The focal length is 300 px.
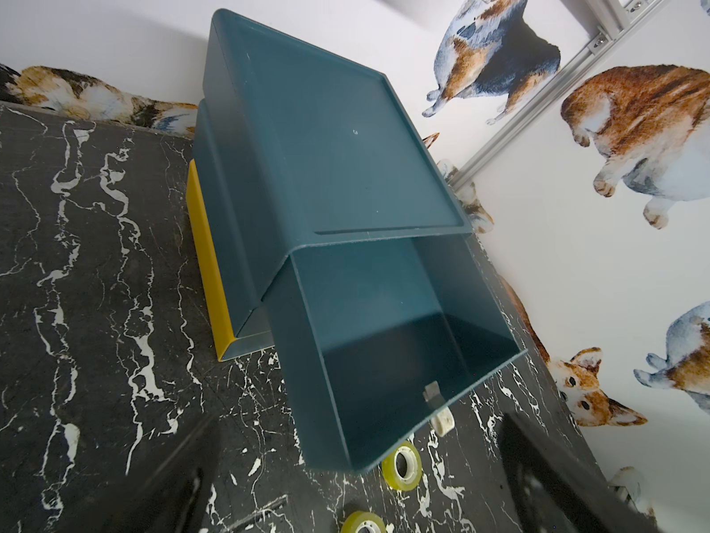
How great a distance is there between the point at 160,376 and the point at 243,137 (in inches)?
9.08

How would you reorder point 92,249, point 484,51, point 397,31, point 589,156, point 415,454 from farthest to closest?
point 589,156 → point 484,51 → point 397,31 → point 415,454 → point 92,249

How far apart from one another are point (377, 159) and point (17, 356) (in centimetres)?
33.3

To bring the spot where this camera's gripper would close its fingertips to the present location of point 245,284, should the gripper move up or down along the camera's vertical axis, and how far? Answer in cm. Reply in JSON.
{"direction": "up", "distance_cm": 3.6}

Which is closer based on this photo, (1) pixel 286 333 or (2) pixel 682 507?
(1) pixel 286 333

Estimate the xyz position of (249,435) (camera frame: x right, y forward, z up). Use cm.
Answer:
(-10.7, 30.8, -16.0)

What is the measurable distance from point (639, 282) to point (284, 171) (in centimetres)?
71.0

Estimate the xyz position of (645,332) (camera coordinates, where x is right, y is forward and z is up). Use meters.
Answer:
(0.558, 0.558, -0.119)

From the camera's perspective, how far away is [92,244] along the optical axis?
1.031 ft

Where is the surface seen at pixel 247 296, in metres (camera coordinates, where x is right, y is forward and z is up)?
(-0.079, 0.223, -0.021)

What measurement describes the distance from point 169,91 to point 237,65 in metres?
0.269

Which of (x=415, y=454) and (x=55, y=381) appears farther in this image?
(x=415, y=454)

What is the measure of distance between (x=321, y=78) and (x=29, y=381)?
1.103 ft

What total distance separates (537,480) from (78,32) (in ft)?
1.687

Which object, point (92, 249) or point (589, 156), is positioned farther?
point (589, 156)

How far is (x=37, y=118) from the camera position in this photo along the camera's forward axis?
0.341 metres

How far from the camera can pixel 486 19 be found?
0.475 metres

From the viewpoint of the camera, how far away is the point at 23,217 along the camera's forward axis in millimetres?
295

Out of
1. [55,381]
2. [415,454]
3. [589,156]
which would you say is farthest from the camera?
[589,156]

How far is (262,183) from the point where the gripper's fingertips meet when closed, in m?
0.144

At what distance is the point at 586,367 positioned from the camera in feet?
2.079

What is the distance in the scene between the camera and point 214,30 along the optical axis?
231 mm

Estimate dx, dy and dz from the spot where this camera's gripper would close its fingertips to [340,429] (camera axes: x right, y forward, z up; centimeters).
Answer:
(-1.0, 5.0, -2.5)

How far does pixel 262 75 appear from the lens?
22.0 centimetres

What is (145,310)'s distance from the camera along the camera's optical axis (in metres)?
0.312

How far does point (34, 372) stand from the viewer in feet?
0.828

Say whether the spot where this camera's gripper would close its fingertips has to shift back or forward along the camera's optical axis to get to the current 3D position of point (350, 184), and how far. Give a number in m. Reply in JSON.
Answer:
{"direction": "forward", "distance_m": 0.121}
